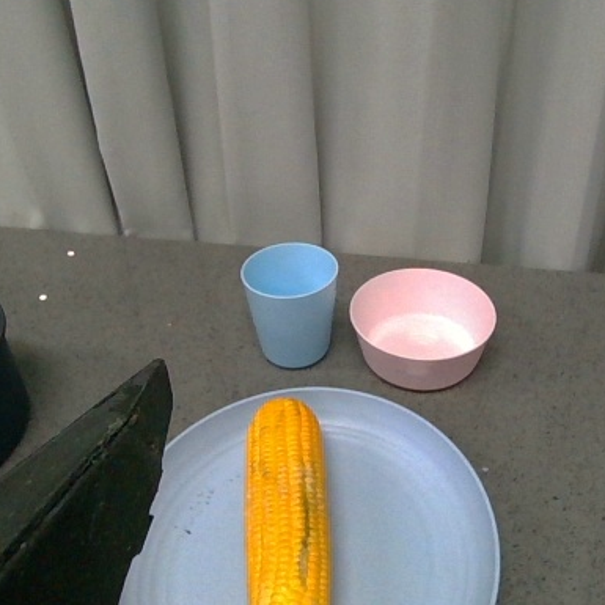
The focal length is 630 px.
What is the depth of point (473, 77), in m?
0.568
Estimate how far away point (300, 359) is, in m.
0.512
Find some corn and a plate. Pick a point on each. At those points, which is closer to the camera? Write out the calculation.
Corn: pixel (288, 546), depth ≈ 32.6 cm
Plate: pixel (414, 522), depth ≈ 38.8 cm
Comparison: 32.6 < 38.8
Answer: corn
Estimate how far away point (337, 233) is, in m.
0.678
